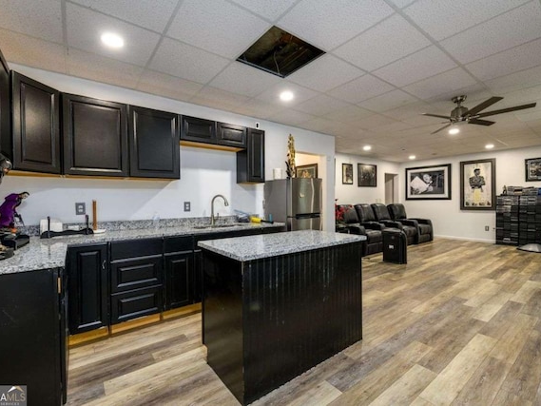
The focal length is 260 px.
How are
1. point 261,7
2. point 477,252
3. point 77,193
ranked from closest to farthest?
1. point 261,7
2. point 77,193
3. point 477,252

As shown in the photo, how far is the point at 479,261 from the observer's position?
17.0ft

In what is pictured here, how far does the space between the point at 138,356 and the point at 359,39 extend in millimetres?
3195

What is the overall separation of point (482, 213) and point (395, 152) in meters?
3.03

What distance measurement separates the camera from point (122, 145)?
9.22ft

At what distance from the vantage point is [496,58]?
247 centimetres

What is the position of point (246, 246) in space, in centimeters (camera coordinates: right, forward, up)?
(-17, 187, -31)

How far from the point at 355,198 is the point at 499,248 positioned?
3.57m

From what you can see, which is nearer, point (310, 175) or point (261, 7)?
point (261, 7)

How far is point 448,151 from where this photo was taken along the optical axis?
7.20 metres

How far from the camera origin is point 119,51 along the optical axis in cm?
236

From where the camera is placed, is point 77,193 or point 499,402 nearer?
point 499,402

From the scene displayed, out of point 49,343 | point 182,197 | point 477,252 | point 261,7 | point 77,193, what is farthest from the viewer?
point 477,252

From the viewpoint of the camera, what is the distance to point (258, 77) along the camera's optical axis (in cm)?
286

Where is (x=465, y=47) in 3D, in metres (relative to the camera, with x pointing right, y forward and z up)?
(1.70, 2.29, 1.36)

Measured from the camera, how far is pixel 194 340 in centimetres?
240

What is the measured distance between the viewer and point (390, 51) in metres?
2.37

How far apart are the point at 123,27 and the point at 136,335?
2681 millimetres

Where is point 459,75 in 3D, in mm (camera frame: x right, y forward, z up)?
(2016, 2805, 1357)

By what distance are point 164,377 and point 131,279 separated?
1.02 metres

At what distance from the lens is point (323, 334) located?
2.07 m

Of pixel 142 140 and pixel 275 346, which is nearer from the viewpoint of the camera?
pixel 275 346

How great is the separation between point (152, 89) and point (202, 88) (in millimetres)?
612
